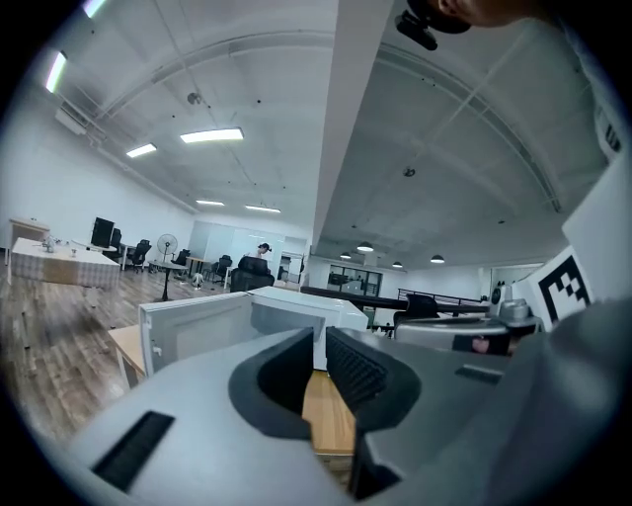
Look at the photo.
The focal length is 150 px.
Q1. What's the z-distance of point 276,220 from the camera in cm?
A1. around 497 centimeters

Q2. how far is point 345,178 from point 365,153 in real life
Answer in cm.
A2. around 62 centimeters

Q3. Is point 365,153 nearer than 140 centimeters to the camera or not? (Y/N)
A3. N

Q4. Measure the straight-line distance from point 276,220 to point 340,138. Answer in cm.
A4. around 428 centimeters

Q5. Is the gap between the camera and point 345,178 smaller than 400 centimeters? (Y/N)
A5. Y

